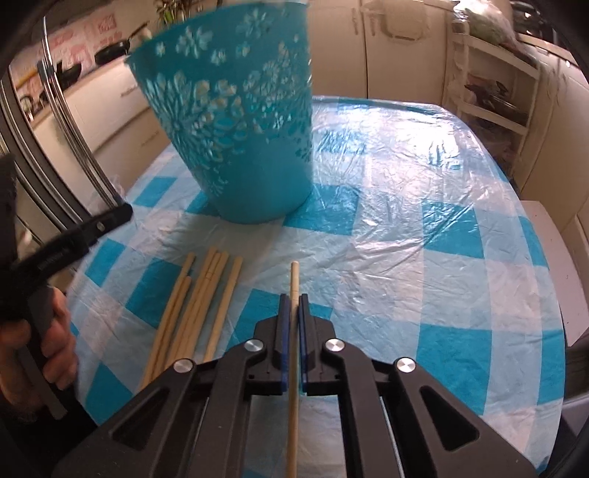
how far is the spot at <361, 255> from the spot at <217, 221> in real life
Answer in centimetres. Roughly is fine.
13 centimetres

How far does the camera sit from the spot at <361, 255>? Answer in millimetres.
151 millimetres

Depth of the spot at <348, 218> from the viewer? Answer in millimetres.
174 millimetres

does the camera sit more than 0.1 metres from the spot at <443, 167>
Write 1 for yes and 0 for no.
1

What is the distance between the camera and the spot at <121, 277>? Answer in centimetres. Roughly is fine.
17 centimetres

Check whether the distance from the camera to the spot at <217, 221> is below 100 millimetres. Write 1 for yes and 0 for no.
0

